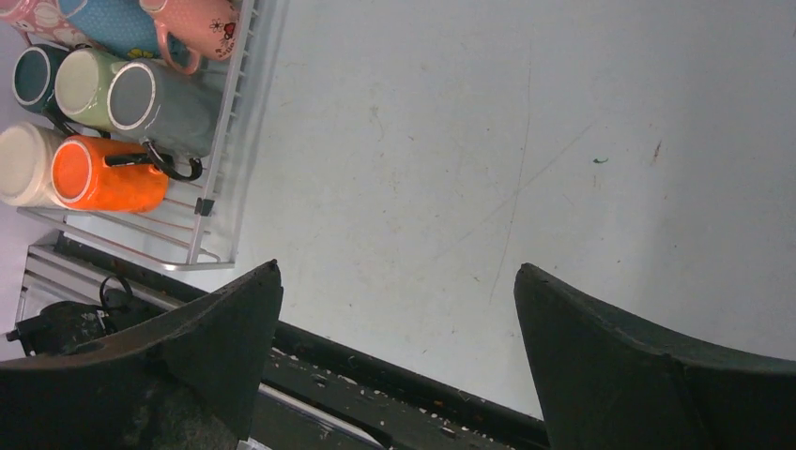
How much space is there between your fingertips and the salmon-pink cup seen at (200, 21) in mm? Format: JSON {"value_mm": 416}
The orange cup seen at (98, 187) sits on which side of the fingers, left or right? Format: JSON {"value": "left"}
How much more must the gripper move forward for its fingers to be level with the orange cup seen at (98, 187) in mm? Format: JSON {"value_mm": 224}
